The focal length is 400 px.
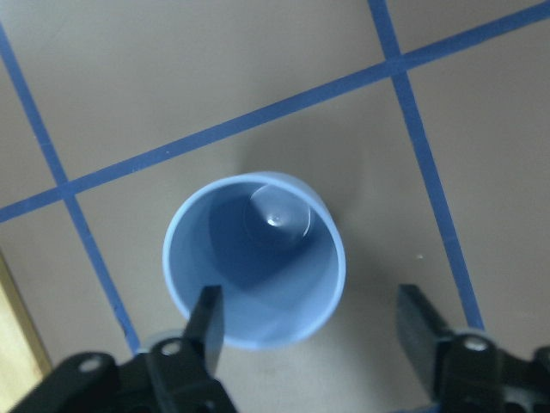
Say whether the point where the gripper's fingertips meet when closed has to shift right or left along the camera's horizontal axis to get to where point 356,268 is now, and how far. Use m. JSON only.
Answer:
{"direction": "right", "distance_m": 0.040}

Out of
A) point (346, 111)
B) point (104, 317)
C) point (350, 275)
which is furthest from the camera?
point (104, 317)

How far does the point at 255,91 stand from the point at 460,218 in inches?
6.24

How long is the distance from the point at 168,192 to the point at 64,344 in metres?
0.15

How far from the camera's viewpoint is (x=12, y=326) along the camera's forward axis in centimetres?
30.7

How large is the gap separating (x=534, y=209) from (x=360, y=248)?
114mm

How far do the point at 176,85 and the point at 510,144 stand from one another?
8.61 inches

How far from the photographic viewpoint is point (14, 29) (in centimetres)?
27.2

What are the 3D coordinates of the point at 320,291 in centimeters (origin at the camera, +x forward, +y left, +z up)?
(20.3, -1.9, -4.3)

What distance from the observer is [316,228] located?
27.1 cm

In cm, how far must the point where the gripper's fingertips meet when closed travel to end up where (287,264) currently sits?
10.1

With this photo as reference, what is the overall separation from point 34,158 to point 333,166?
0.21 metres

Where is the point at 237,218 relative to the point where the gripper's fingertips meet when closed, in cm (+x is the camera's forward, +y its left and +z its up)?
(11.3, 4.2, 3.0)

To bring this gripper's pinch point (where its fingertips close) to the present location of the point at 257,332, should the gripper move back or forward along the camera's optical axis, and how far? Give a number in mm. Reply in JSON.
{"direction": "forward", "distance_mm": 31}

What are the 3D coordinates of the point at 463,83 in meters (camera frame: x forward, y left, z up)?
(0.250, -0.113, 0.076)

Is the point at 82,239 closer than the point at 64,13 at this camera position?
No

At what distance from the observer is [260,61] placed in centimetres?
25.9

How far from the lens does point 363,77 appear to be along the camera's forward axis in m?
0.26

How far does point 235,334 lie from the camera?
0.19 m

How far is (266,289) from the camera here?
231 mm

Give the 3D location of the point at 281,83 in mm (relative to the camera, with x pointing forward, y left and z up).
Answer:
(260, 1, 79)

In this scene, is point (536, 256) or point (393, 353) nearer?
point (536, 256)

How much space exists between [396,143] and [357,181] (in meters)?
0.04

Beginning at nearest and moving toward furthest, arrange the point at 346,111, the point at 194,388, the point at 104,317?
the point at 194,388 < the point at 346,111 < the point at 104,317

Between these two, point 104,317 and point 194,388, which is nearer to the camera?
point 194,388

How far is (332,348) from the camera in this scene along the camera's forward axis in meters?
0.29

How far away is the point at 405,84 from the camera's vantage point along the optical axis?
0.25 m
